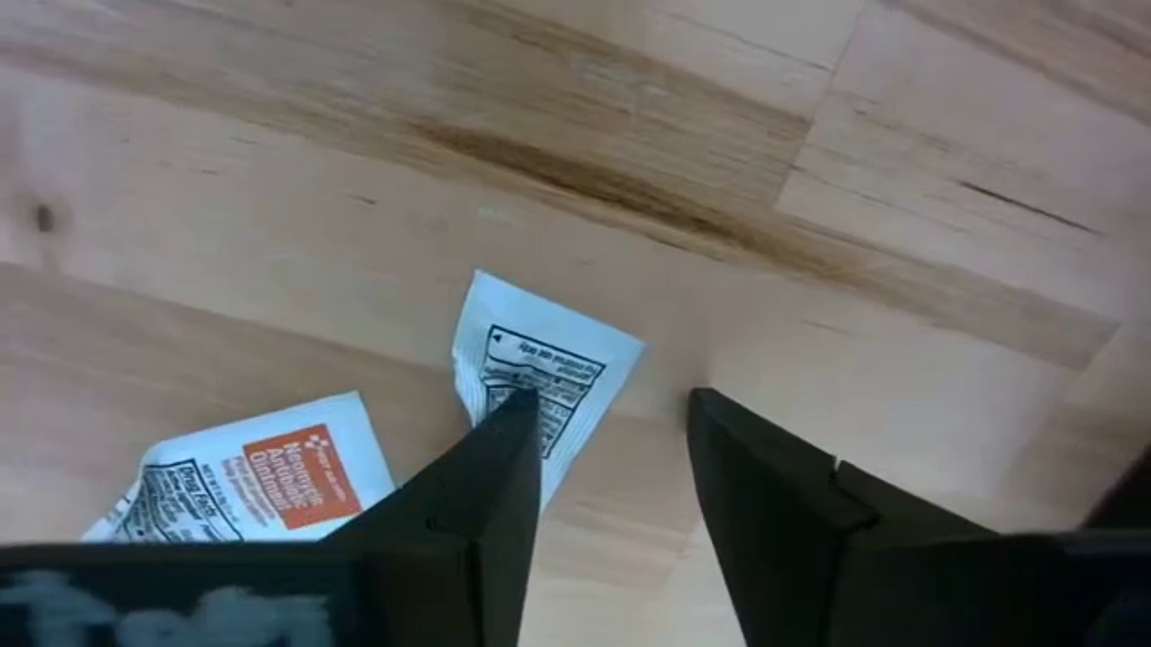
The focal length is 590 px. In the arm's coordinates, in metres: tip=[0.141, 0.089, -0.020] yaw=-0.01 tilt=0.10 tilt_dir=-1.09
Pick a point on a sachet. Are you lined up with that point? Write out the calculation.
Sachet: at (536, 381)
Spot straight below the gripper: (629, 421)
Gap right in the image ≈ -0.017 m
Gap up in the image ≈ 0.010 m
Image right, in the arm's axes = (cos(yaw), sin(yaw)) = (cos(-0.01), sin(-0.01)) = (1.000, -0.010)
Image up, in the arm's axes = (-sin(yaw), cos(yaw)) = (0.010, 1.000)
Move = gap right × image right + gap up × image up = -0.017 × (1.000, -0.010) + 0.010 × (0.010, 1.000) = (-0.017, 0.010) m
New position = tip + move = (0.141, 0.089) + (-0.017, 0.010) = (0.124, 0.099) m
Distance to move = √((-0.017)² + 0.010²) = 0.01972 m
Lined up (within 0.02 m)? 0.01972 < 0.02, so yes
